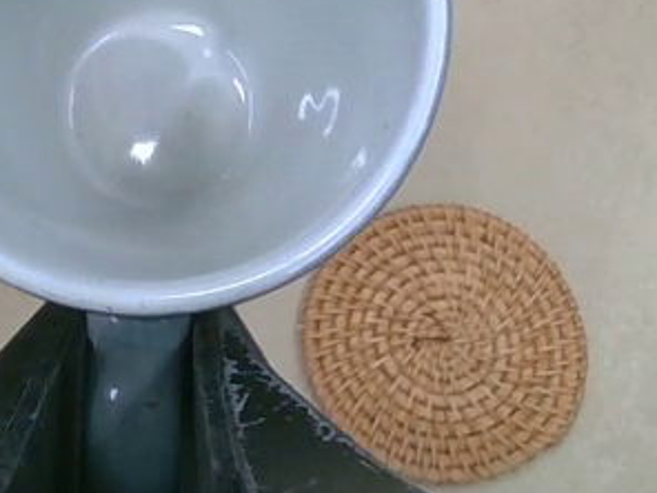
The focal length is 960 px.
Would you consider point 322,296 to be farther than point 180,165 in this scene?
Yes

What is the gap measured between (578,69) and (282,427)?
321mm

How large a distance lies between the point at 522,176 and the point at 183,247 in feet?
0.873

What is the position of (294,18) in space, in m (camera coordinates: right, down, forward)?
(-0.005, -0.033, 0.137)

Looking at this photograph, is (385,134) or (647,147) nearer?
(385,134)

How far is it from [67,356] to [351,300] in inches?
9.47

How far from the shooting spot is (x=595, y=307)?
364 millimetres

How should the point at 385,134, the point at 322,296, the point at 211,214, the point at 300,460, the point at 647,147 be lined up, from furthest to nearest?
1. the point at 647,147
2. the point at 322,296
3. the point at 211,214
4. the point at 385,134
5. the point at 300,460

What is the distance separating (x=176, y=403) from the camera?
12.0 centimetres

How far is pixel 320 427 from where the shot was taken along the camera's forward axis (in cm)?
9.4

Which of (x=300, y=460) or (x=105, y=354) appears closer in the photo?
(x=300, y=460)

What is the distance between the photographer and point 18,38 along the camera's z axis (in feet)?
0.429

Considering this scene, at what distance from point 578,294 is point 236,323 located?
0.256 m

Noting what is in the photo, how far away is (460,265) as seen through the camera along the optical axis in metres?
0.356

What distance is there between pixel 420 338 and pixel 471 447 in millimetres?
40

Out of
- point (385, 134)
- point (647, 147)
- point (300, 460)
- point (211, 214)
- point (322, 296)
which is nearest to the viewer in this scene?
point (300, 460)

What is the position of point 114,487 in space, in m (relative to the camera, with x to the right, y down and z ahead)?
(-0.027, 0.030, 0.119)

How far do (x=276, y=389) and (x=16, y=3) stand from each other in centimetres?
6.7

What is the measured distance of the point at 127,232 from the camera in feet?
0.434

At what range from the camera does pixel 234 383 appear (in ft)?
0.342

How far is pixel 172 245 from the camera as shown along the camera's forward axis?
0.413ft

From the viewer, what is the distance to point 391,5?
0.378ft

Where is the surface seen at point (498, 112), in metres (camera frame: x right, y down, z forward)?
(0.064, -0.052, 0.377)
